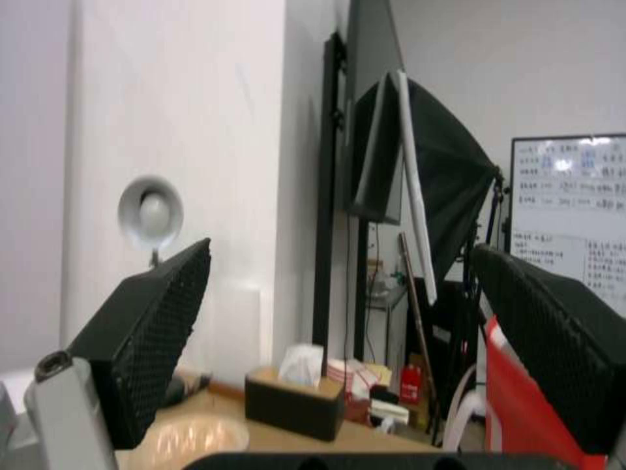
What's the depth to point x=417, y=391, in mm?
2429

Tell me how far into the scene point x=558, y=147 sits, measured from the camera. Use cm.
211.4

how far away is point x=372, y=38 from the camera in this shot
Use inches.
36.3

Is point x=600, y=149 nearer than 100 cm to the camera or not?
no

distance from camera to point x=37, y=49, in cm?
107.5

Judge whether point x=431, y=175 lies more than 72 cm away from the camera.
yes

